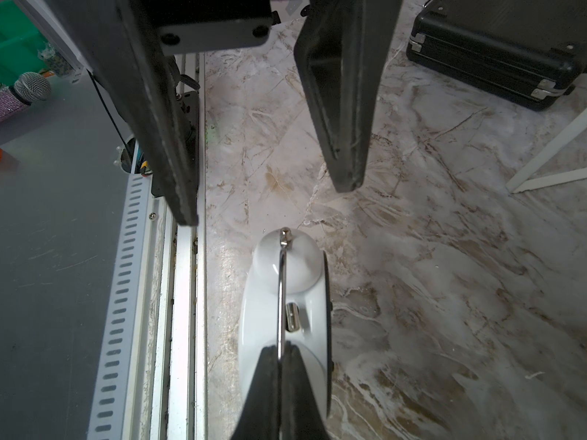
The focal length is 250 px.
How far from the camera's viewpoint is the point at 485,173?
320mm

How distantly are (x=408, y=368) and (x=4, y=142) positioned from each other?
30.34 inches

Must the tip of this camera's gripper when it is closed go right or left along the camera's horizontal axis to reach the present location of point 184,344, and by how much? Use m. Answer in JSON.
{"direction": "left", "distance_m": 0.120}

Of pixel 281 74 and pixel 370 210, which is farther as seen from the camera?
pixel 281 74

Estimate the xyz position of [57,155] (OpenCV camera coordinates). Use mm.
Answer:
(-431, -109, 425)

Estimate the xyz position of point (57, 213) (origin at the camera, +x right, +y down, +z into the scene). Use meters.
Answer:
(-0.375, -0.009, 0.370)

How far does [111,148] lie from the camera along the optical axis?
1.365 ft

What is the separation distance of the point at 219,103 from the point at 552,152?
0.444 m

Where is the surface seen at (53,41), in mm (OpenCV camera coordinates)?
(-503, -347, 485)

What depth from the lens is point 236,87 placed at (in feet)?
1.466

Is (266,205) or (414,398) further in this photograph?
(266,205)

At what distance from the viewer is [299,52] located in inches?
4.64

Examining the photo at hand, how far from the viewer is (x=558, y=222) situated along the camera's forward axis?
286 millimetres

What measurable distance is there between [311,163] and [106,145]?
1.204 ft

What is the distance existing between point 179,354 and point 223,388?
0.062 meters

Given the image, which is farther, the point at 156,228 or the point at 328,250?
the point at 156,228

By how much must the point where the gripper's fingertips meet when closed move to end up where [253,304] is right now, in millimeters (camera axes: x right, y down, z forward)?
(-15, -11, 24)

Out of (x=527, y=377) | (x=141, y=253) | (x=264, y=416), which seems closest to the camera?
(x=264, y=416)

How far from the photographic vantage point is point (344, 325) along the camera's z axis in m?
0.266

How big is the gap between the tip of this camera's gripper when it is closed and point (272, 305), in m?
0.027

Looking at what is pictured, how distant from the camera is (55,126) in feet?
1.503

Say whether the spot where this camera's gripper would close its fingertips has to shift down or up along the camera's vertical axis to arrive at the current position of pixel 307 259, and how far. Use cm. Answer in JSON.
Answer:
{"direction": "up", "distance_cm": 3.2}

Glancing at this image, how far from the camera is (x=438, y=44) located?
1.216ft

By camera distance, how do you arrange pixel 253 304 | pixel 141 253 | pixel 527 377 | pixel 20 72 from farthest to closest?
pixel 20 72, pixel 141 253, pixel 527 377, pixel 253 304

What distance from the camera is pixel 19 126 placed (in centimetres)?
47.4

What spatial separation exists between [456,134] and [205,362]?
417 millimetres

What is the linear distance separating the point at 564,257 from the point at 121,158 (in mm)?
603
